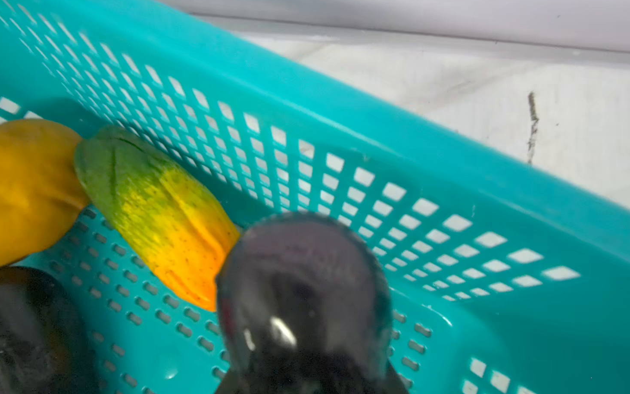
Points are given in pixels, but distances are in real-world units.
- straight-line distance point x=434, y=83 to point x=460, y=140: 0.137 metres
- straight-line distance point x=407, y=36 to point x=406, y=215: 0.160 metres
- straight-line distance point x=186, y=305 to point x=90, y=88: 0.124 metres
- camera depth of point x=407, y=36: 0.216 metres
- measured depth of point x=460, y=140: 0.080 metres
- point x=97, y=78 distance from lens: 0.134 metres
